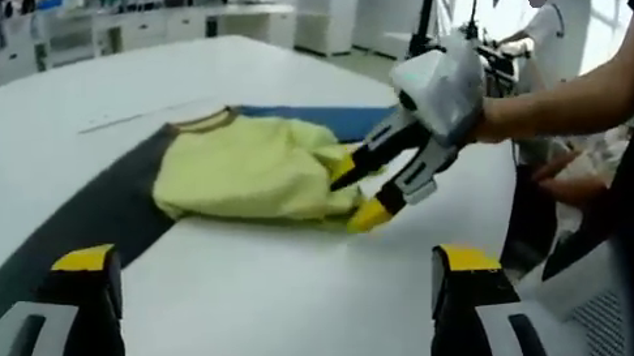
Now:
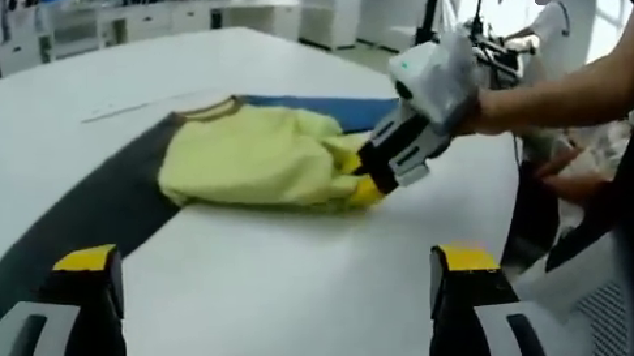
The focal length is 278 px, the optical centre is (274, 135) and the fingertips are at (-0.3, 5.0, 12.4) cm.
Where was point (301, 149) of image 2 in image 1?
[296, 161]
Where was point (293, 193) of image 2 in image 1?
[289, 208]
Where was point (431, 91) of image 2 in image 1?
[436, 103]
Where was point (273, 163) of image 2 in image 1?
[267, 176]
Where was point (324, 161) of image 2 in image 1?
[319, 174]
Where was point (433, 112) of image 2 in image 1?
[438, 124]
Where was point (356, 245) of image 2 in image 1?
[355, 258]
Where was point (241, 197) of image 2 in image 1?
[237, 211]
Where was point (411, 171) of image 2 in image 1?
[419, 189]
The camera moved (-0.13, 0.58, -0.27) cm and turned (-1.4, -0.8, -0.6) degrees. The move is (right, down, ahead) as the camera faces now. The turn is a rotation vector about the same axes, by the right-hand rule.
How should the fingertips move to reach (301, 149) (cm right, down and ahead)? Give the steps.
Same point in image 1: (296, 161)
Lens distortion: small
With the camera's turn undone = (296, 161) rotated by (1.4, 0.8, 0.6) degrees = (300, 154)
Shift in y = 154 - 149 = 5 px, too small to triangulate
Depth ~ 28.3 cm
Right of the camera = (x - centre x) * depth / focal length = (301 - 274) * 28.3 / 278 = 2.7 cm
Down from the camera = (y - centre y) * depth / focal length = (149 - 135) * 28.3 / 278 = 1.4 cm
From the fingertips = (right, down, depth) - fingertips = (2.7, 1.4, 28.3) - (-0.3, 5.0, 12.4) = (3.0, -3.6, 15.9) cm
Would the fingertips close on that exact spot? no
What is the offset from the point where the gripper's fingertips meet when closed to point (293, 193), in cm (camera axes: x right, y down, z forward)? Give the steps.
Same point in image 1: (289, 208)
Lens distortion: small
With the camera's turn undone = (289, 208) rotated by (1.4, 0.8, 0.6) degrees = (292, 201)
Shift in y = 201 - 193 = 8 px, too small to triangulate
Depth ~ 26.5 cm
Right of the camera ~ 1.8 cm
Down from the camera ~ 5.7 cm
From the fingertips = (right, down, depth) - fingertips = (1.8, 5.7, 26.5) - (-0.3, 5.0, 12.4) = (2.1, 0.7, 14.1) cm
Would the fingertips close on that exact spot? no
